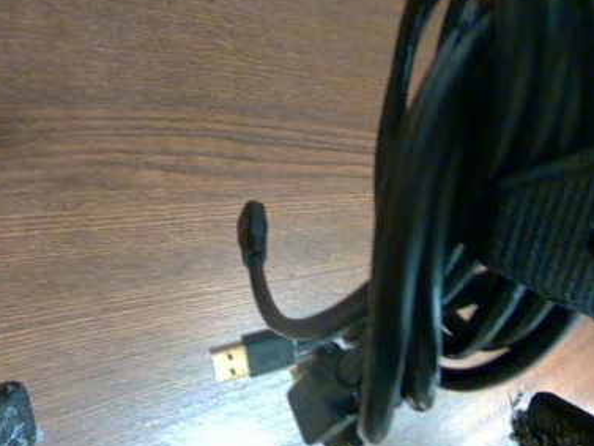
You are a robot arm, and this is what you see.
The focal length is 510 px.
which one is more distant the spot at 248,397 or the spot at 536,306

The spot at 248,397

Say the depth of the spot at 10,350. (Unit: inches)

9.1 in

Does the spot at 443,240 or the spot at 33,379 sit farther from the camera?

The spot at 33,379

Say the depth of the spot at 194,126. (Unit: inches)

11.9 in

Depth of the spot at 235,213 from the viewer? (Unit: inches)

12.5 in

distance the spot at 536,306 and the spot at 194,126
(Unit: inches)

9.5 in

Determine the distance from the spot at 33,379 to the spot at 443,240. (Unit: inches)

8.9 in

